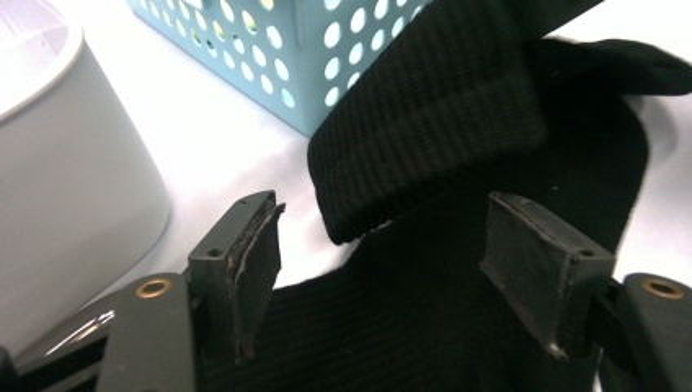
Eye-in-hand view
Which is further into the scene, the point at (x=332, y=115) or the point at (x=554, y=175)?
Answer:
The point at (x=554, y=175).
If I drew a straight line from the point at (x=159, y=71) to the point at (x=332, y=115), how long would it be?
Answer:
6.1 in.
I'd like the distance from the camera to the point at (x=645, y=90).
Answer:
7.4 in.
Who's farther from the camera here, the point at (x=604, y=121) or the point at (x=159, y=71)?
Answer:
The point at (x=159, y=71).
